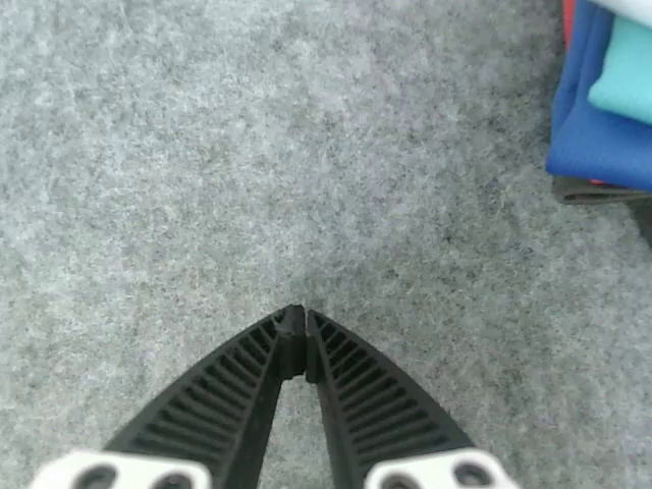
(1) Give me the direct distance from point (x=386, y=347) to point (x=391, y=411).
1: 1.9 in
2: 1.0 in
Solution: 1
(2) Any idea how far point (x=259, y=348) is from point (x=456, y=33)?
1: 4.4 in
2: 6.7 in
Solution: 1
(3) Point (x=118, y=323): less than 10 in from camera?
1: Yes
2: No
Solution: 1
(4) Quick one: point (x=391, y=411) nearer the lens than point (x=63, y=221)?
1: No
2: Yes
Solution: 2
